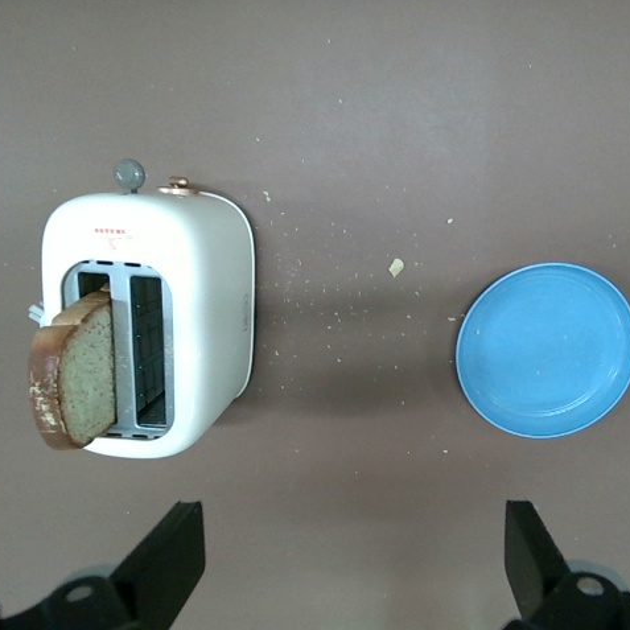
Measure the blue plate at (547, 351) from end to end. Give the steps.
Real size ≈ 19.9 cm
Edge pixels: (482, 416), (612, 285)
Size in pixels = √((612 - 482)² + (416 - 285)²) = 185 px
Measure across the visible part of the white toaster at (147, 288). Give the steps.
Real size ≈ 21.9 cm
Edge pixels: (147, 193), (147, 457)
Size in pixels = 457 - 193 = 264 px
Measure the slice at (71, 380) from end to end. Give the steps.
Real size ≈ 10.5 cm
Edge pixels: (68, 306), (74, 448)
Size in pixels = √((74 - 68)² + (448 - 306)²) = 142 px
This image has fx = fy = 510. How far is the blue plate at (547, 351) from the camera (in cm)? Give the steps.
Depth = focal length × real size / size in pixels = 510 × 19.9 / 185 = 54.9 cm
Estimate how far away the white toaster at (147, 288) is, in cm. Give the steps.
Depth = focal length × real size / size in pixels = 510 × 21.9 / 264 = 42.3 cm
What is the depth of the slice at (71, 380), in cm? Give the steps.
Depth = focal length × real size / size in pixels = 510 × 10.5 / 142 = 37.7 cm
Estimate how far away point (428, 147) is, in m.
0.526
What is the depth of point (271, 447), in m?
0.606
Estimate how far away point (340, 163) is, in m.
0.530
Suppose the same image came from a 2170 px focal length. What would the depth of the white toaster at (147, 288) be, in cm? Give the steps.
Depth = focal length × real size / size in pixels = 2170 × 21.9 / 264 = 180.0 cm
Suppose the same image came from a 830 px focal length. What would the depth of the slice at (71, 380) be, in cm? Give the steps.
Depth = focal length × real size / size in pixels = 830 × 10.5 / 142 = 61.4 cm
